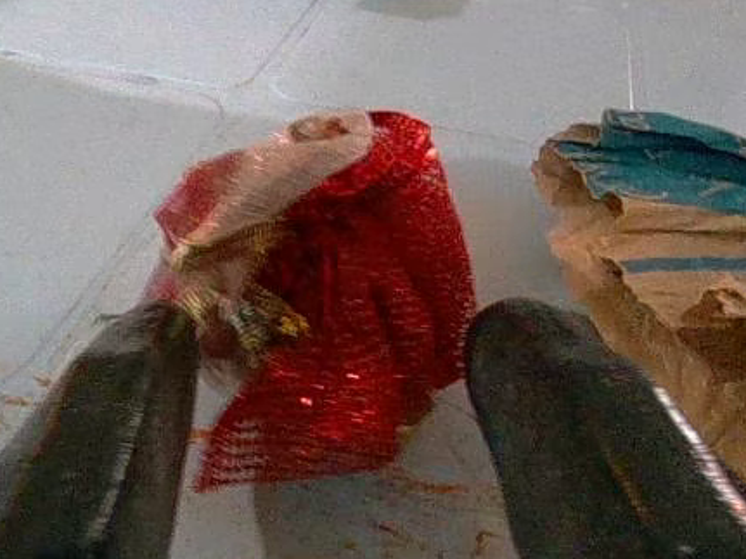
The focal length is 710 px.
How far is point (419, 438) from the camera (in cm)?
11.9
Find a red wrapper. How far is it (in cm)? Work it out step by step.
Pixel: (319, 265)
Edge pixels: (276, 139), (357, 470)
Span in pixels = sqrt((357 - 276)^2 + (470 - 139)^2) = 341 px
Physical span: about 5.5 cm
Depth = focal length * physical span / span in pixels = 710 * 5.5 / 341 = 11.5 cm
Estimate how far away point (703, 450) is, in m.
0.07
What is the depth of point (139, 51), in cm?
21.0
